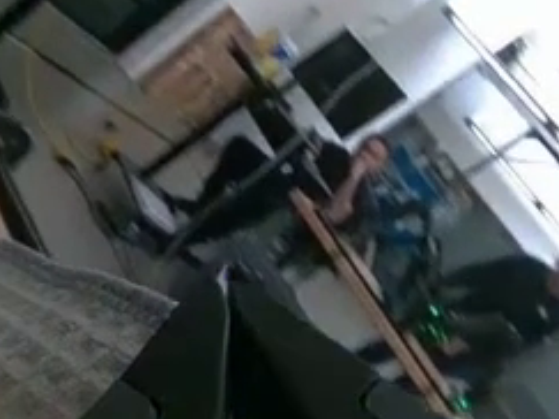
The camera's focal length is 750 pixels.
The spot at pixel (180, 321) or the spot at pixel (111, 196), which one's closer?
a. the spot at pixel (180, 321)
b. the spot at pixel (111, 196)
a
Order the spot at pixel (152, 222) and the spot at pixel (146, 160) by distance to the camera: which is closest?
a. the spot at pixel (152, 222)
b. the spot at pixel (146, 160)
a
camera to the spot at pixel (302, 224) distance pls
a. 7.77 m
b. 3.75 m
b
distance from camera to the spot at pixel (258, 210)?
a. 3.84 m
b. 2.24 m
a
From the camera, how far is the spot at pixel (125, 206)?
a. 3.94 m
b. 2.08 m
c. 7.45 m
a
